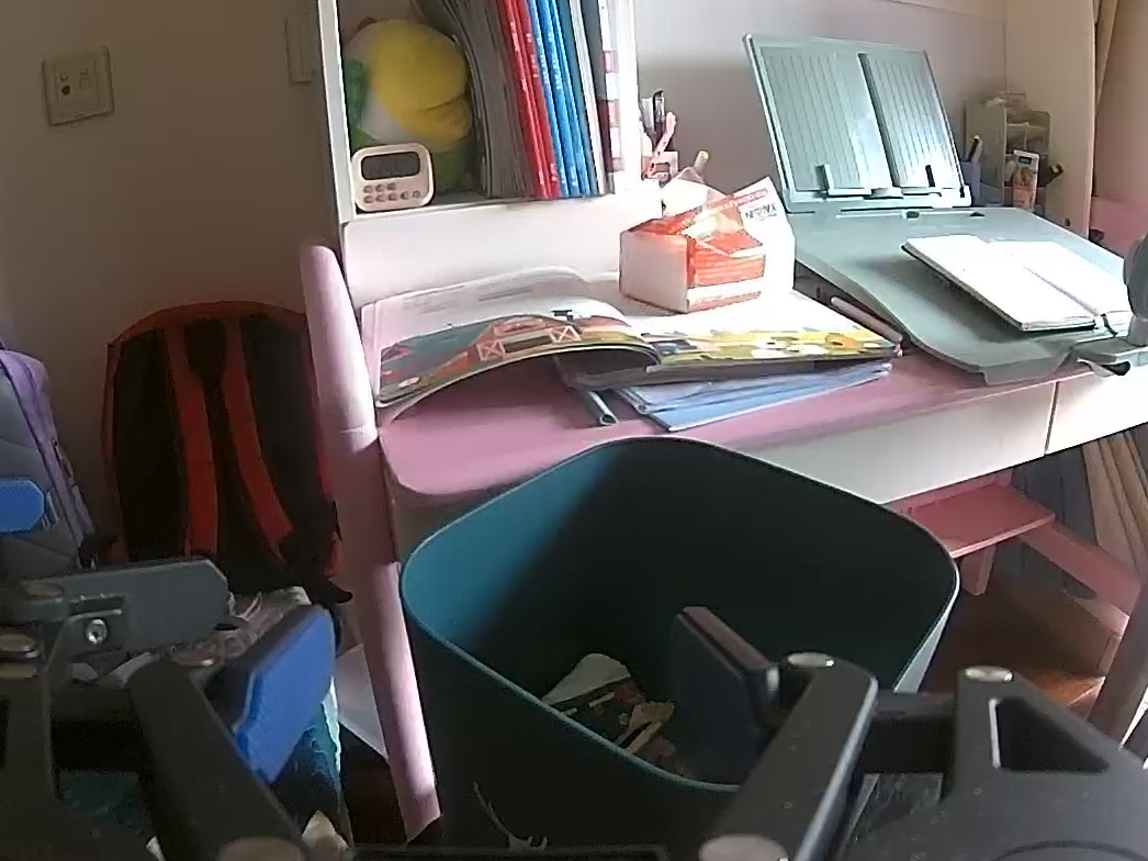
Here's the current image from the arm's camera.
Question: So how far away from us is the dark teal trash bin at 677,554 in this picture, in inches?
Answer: It's about 19.1 inches away.

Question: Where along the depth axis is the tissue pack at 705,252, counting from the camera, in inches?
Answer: It's roughly 24.7 inches from the lens.

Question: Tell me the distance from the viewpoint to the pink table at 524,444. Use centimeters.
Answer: Looks like 49.7 centimeters.

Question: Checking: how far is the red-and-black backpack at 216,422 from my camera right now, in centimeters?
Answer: It's roughly 89.9 centimeters from the lens.

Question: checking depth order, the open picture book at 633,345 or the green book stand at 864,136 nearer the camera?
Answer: Should be the open picture book.

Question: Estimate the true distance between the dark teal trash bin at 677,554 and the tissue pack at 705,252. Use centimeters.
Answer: 26.3 centimeters

